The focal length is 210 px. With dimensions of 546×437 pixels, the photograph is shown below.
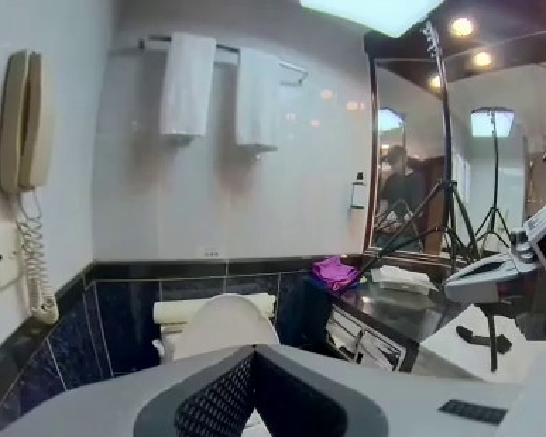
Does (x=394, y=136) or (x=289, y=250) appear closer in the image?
(x=289, y=250)

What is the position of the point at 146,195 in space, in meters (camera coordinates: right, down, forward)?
(-0.404, -0.081, 0.614)

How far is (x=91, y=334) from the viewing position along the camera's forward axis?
0.460 m

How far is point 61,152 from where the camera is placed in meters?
0.344

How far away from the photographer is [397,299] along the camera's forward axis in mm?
721

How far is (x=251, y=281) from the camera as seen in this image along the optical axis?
2.634 feet

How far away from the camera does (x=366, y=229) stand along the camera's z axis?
1.055 meters

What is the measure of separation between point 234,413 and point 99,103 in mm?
837

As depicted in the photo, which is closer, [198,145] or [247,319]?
[247,319]

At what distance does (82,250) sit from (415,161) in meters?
1.607

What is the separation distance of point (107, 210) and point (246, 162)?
0.496 m

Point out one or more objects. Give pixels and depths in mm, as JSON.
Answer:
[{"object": "counter", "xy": [398, 302], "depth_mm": 696}]

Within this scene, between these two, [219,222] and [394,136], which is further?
[394,136]

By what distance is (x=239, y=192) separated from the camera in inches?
29.63

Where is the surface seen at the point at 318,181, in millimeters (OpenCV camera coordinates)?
(191, -159, 900)

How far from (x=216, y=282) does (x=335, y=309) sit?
451 millimetres

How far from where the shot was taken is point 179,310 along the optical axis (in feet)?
2.036

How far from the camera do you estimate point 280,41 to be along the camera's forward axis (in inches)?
30.58
